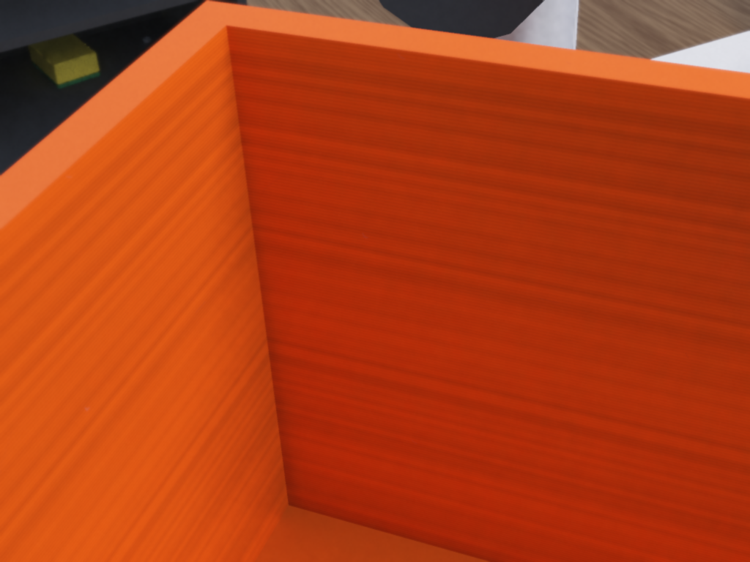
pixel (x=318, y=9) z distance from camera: 224 cm.
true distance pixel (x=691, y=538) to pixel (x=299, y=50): 12 cm.
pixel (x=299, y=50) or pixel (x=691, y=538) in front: Pixel (x=299, y=50).
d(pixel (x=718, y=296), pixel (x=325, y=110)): 7 cm.
